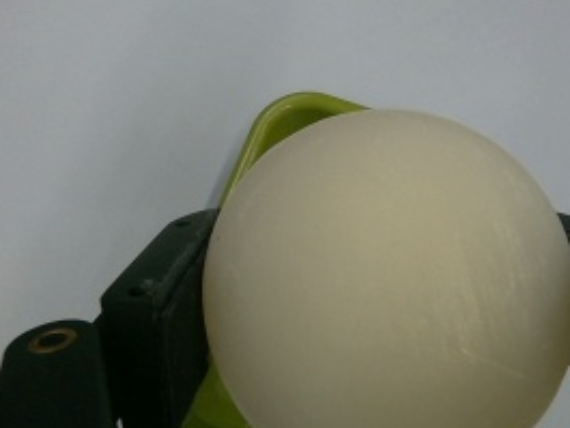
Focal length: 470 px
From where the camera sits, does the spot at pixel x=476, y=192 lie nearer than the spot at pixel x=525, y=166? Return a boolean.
True

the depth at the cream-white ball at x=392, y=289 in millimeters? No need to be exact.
70

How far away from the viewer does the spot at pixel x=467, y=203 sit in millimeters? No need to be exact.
71

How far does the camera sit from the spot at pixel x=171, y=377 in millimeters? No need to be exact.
70

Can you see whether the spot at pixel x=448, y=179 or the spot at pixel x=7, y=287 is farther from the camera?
spot at pixel x=7, y=287

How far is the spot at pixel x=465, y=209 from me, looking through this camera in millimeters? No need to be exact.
71

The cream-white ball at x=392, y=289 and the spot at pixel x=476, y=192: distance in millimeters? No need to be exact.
21

